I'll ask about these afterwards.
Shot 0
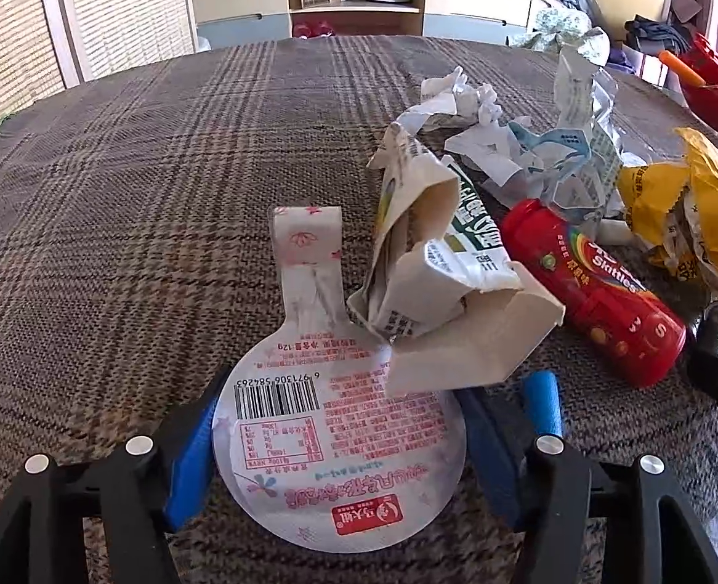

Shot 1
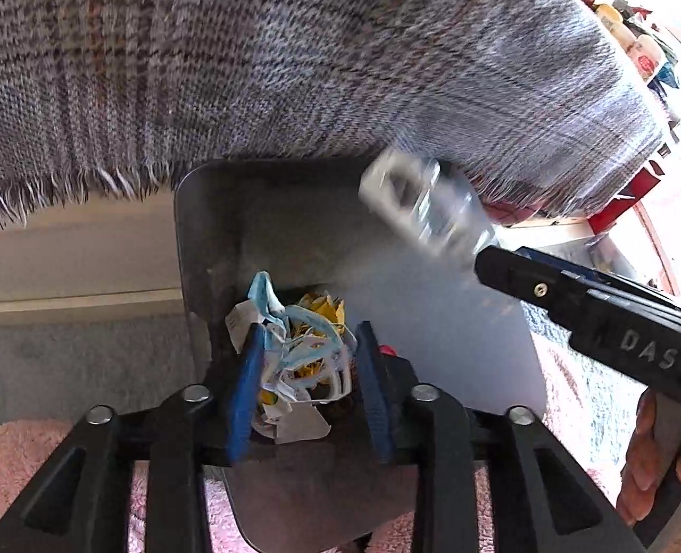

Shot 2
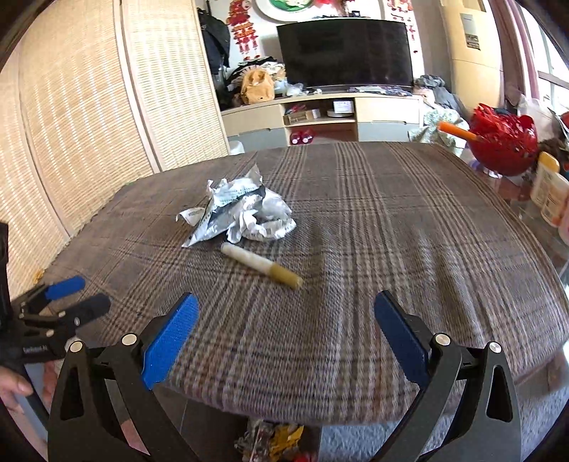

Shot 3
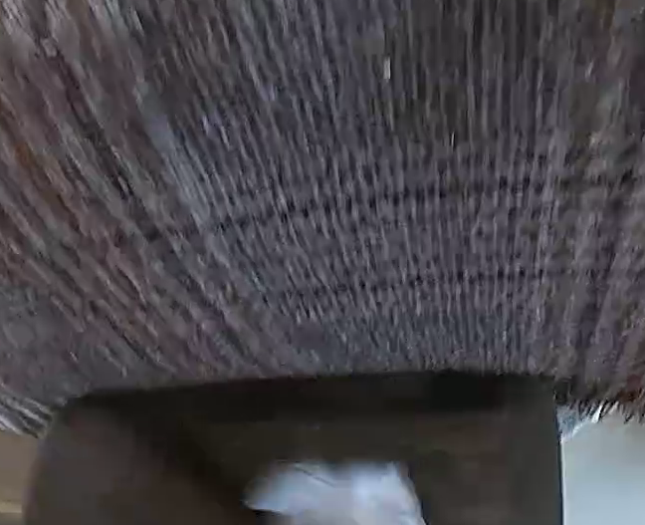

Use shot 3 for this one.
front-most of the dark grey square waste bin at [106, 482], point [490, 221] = Point [490, 221].
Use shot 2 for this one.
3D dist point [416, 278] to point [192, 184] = 17.4 inches.
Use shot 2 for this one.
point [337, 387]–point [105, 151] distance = 36.1 inches.
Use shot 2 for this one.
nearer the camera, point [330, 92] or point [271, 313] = Point [271, 313].
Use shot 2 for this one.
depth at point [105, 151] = 22.1 inches.
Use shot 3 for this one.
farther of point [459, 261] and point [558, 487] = Point [558, 487].
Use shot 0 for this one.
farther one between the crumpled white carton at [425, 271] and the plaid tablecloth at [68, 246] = The plaid tablecloth.
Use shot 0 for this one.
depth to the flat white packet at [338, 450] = 3.7 inches.
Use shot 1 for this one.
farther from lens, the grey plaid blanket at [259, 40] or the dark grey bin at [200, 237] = The dark grey bin.
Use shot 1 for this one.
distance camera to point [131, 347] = 11.4 inches.
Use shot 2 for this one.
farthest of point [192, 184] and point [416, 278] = Point [192, 184].
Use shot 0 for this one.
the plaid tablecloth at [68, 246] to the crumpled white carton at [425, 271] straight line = 7.4 inches.
